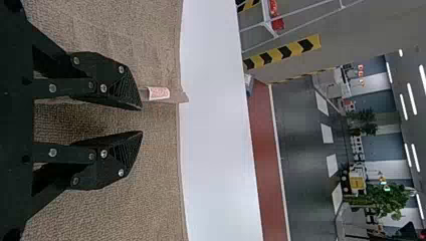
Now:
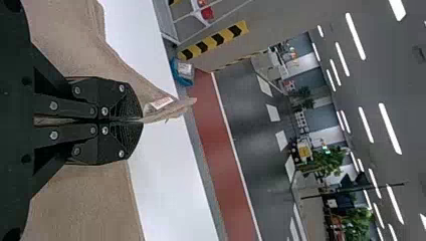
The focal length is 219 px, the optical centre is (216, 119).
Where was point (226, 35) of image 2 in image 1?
[295, 49]
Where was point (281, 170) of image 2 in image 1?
[327, 198]
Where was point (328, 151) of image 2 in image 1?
[387, 188]
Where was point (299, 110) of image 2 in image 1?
[357, 135]
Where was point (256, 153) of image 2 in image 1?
[303, 176]
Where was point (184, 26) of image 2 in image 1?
[250, 36]
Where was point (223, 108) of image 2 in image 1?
[275, 124]
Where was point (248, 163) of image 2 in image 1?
[293, 186]
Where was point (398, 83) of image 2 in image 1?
out of view
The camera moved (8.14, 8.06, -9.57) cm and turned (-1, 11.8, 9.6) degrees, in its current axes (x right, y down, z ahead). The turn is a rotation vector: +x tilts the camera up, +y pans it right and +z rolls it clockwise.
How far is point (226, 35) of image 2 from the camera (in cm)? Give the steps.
Match in image 1: (295, 49)
Lens distortion: small
With the camera's turn undone = (295, 49) rotated by (1, -11.8, -9.6) degrees = (235, 40)
Disparity in x = 235 - 226 = 9 px, too small to triangulate
Estimated depth ≈ 217.8 cm
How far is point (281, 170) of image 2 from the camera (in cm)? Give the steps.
Match in image 1: (327, 198)
Lens distortion: small
With the camera's turn undone = (327, 198) rotated by (1, -11.8, -9.6) degrees = (285, 173)
Disparity in x = 285 - 281 = 4 px, too small to triangulate
Estimated depth ≈ 588.6 cm
